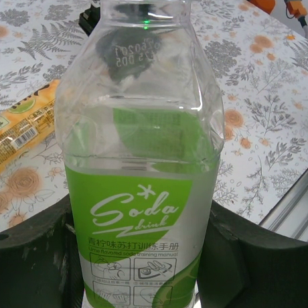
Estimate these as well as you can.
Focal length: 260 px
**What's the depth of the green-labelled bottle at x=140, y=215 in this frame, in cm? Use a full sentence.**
The green-labelled bottle at x=140, y=215 is at a depth of 8.6 centimeters.

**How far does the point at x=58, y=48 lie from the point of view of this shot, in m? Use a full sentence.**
The camera sees the point at x=58, y=48 at a depth of 0.502 meters.

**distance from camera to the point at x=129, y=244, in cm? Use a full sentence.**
The point at x=129, y=244 appears at a camera distance of 9.0 centimeters.

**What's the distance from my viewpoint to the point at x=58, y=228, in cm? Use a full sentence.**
The z-distance from the camera to the point at x=58, y=228 is 8.7 centimeters.

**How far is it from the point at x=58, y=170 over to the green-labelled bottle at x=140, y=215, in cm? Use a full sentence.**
Going straight from the point at x=58, y=170 to the green-labelled bottle at x=140, y=215 covers 31.3 centimeters.

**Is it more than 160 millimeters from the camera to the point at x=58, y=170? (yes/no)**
Yes.

